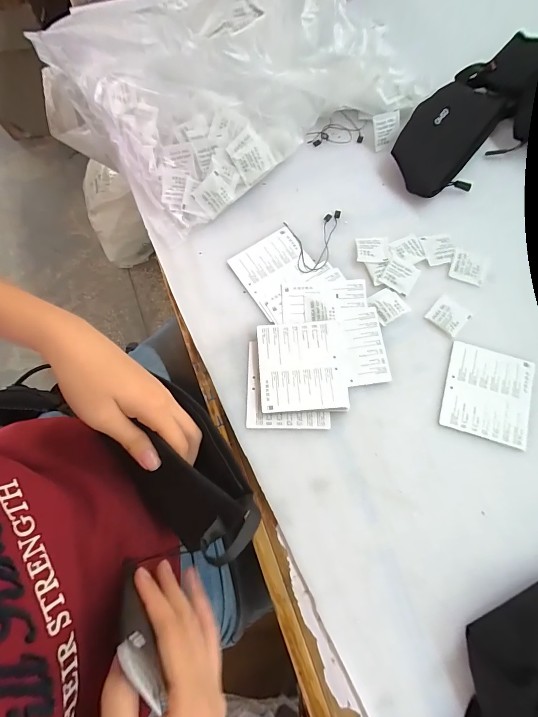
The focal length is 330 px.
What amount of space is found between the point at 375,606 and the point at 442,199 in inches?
19.19

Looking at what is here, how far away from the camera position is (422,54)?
697mm

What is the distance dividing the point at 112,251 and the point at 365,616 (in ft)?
4.224

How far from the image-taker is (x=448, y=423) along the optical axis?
362 millimetres

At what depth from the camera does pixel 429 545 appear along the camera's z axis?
0.323 meters

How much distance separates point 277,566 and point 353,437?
0.149 metres

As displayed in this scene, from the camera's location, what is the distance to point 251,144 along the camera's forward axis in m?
0.421

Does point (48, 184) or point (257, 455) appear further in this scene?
point (48, 184)

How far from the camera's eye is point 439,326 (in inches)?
15.47

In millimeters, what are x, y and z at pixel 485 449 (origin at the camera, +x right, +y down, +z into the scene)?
(232, 97, 356)

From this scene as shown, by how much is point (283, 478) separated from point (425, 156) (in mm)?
450

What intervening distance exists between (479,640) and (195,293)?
0.442 m

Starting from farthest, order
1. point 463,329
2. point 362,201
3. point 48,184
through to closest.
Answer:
point 48,184, point 362,201, point 463,329

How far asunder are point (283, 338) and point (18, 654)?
309mm

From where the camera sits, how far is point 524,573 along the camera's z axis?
31.5cm

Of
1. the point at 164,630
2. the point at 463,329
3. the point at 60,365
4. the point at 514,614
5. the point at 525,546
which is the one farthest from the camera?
the point at 463,329

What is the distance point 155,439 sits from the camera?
26.2 centimetres

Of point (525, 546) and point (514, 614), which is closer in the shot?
point (514, 614)

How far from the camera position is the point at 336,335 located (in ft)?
1.253

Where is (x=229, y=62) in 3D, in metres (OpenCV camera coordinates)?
(-0.046, -0.340, 0.383)

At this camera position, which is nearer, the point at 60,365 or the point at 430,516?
the point at 60,365

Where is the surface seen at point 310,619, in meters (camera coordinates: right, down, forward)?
(0.040, 0.247, 0.315)

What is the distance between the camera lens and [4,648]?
6.56 inches
